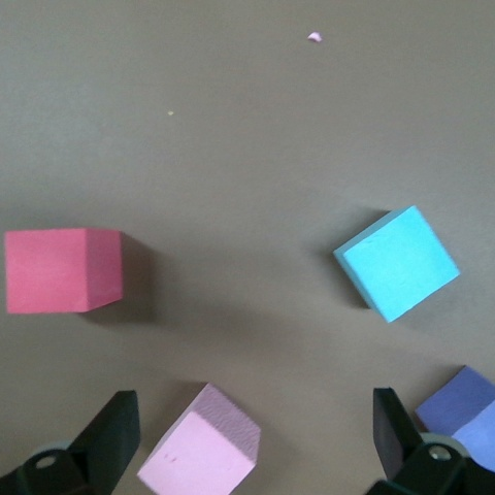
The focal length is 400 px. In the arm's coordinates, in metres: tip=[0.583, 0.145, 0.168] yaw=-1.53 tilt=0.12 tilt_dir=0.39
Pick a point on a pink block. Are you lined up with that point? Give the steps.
Pink block: at (205, 454)
Going straight down, the gripper lands at: (276, 319)
Gap right in the picture ≈ -0.049 m
Gap up in the picture ≈ -0.085 m
Picture right, in the arm's axes = (cos(yaw), sin(yaw)) = (cos(-1.53), sin(-1.53)) = (0.041, -0.999)
Picture up, in the arm's axes = (-sin(yaw), cos(yaw)) = (0.999, 0.041)
Move = gap right * picture right + gap up * picture up = -0.049 * (0.041, -0.999) + (-0.085) * (0.999, 0.041) = (-0.087, 0.045) m
New position = tip + move = (0.583, 0.145) + (-0.087, 0.045) = (0.496, 0.190) m
Distance to move = sqrt((-0.087)^2 + 0.045^2) = 0.098 m
Lined up (within 0.02 m)? 0.098 >= 0.02, so no
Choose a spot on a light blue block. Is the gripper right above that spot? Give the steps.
Light blue block: at (396, 262)
Going straight down, the gripper lands at: (276, 319)
Gap right in the picture ≈ 0.086 m
Gap up in the picture ≈ 0.050 m
Picture right, in the arm's axes = (cos(yaw), sin(yaw)) = (cos(-1.53), sin(-1.53)) = (0.041, -0.999)
Picture up, in the arm's axes = (-sin(yaw), cos(yaw)) = (0.999, 0.041)
Move = gap right * picture right + gap up * picture up = 0.086 * (0.041, -0.999) + 0.050 * (0.999, 0.041) = (0.053, -0.084) m
New position = tip + move = (0.583, 0.145) + (0.053, -0.084) = (0.636, 0.061) m
Distance to move = sqrt(0.053^2 + (-0.084)^2) = 0.099 m
Lined up (within 0.02 m)? 0.099 >= 0.02, so no
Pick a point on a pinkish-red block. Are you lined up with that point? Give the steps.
Pinkish-red block: at (61, 270)
Going straight down, the gripper lands at: (276, 319)
Gap right in the picture ≈ -0.148 m
Gap up in the picture ≈ 0.046 m
Picture right, in the arm's axes = (cos(yaw), sin(yaw)) = (cos(-1.53), sin(-1.53)) = (0.041, -0.999)
Picture up, in the arm's axes = (-sin(yaw), cos(yaw)) = (0.999, 0.041)
Move = gap right * picture right + gap up * picture up = -0.148 * (0.041, -0.999) + 0.046 * (0.999, 0.041) = (0.040, 0.150) m
New position = tip + move = (0.583, 0.145) + (0.040, 0.150) = (0.623, 0.295) m
Distance to move = sqrt(0.040^2 + 0.150^2) = 0.155 m
Lined up (within 0.02 m)? 0.155 >= 0.02, so no
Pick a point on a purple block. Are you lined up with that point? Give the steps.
Purple block: at (471, 411)
Going straight down, the gripper lands at: (276, 319)
Gap right in the picture ≈ 0.141 m
Gap up in the picture ≈ -0.059 m
Picture right, in the arm's axes = (cos(yaw), sin(yaw)) = (cos(-1.53), sin(-1.53)) = (0.041, -0.999)
Picture up, in the arm's axes = (-sin(yaw), cos(yaw)) = (0.999, 0.041)
Move = gap right * picture right + gap up * picture up = 0.141 * (0.041, -0.999) + (-0.059) * (0.999, 0.041) = (-0.053, -0.143) m
New position = tip + move = (0.583, 0.145) + (-0.053, -0.143) = (0.530, 0.002) m
Distance to move = sqrt((-0.053)^2 + (-0.143)^2) = 0.153 m
Lined up (within 0.02 m)? 0.153 >= 0.02, so no
